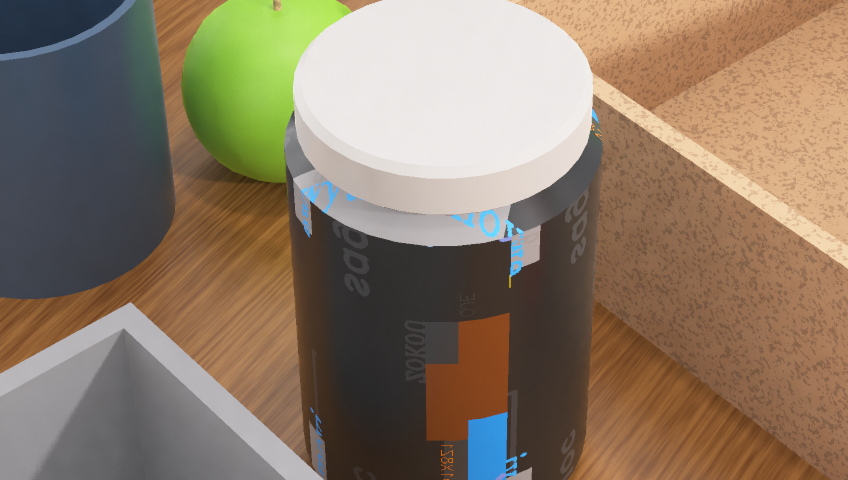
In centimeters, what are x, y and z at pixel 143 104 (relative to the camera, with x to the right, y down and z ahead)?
(-8.2, -4.0, 63.0)

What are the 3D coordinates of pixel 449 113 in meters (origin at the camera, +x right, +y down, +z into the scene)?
(0.006, -0.030, 0.508)

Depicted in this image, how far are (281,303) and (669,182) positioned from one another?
128mm

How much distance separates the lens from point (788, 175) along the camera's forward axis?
2.241 ft

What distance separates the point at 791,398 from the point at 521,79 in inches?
5.26

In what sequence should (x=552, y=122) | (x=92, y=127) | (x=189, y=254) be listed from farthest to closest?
1. (x=189, y=254)
2. (x=92, y=127)
3. (x=552, y=122)

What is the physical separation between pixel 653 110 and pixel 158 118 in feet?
0.548

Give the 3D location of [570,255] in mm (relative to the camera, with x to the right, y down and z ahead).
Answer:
(36, 4, 525)

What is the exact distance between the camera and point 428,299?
0.515m

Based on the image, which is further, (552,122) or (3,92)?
(3,92)

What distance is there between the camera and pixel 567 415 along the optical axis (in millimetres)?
566

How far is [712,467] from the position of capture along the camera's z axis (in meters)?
0.596

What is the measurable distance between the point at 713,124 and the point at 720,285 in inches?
4.79

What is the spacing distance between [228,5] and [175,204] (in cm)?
6.5

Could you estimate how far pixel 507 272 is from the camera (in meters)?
0.513

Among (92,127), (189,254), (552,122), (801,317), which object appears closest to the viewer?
(552,122)

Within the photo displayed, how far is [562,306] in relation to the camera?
0.535m

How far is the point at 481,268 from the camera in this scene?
20.05 inches

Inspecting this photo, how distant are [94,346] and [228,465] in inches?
1.77

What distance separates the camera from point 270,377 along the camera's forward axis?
62.4 centimetres

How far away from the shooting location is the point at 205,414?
51.7 cm

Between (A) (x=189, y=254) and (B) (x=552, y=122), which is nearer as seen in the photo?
(B) (x=552, y=122)
